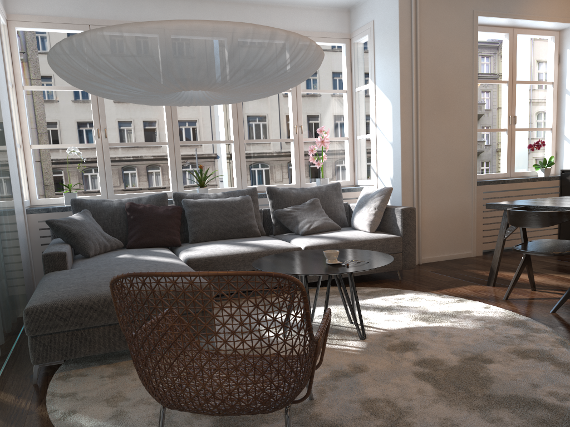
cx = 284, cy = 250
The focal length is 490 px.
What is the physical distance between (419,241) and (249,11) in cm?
298

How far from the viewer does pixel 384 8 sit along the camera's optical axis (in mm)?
4916

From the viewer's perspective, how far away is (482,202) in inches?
210

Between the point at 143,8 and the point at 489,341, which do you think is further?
the point at 143,8

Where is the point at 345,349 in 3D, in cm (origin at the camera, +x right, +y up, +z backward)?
(34, -55, -274)

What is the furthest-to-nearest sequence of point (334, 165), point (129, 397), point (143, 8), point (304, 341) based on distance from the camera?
point (334, 165) > point (143, 8) > point (129, 397) > point (304, 341)

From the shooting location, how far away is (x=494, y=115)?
55.0 m

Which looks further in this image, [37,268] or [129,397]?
[37,268]

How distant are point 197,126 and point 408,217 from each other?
55.3 m

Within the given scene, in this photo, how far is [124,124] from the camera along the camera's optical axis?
56.6 metres

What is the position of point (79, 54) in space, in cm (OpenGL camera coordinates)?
(-92, 88, -220)

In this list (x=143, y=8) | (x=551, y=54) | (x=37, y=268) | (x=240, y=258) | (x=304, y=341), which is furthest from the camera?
(x=551, y=54)

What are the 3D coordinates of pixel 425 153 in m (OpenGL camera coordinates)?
(1.43, 0.99, -5.00)

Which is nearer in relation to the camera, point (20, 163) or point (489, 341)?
point (489, 341)

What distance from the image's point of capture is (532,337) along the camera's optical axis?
2780 millimetres

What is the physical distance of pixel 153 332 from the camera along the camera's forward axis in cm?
158

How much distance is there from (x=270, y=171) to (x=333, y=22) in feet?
163

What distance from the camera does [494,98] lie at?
180 feet

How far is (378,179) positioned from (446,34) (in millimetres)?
1575

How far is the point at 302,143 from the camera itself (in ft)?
18.1

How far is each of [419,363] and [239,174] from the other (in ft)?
11.0

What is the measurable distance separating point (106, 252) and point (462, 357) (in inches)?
111

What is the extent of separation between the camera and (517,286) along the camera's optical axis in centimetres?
398
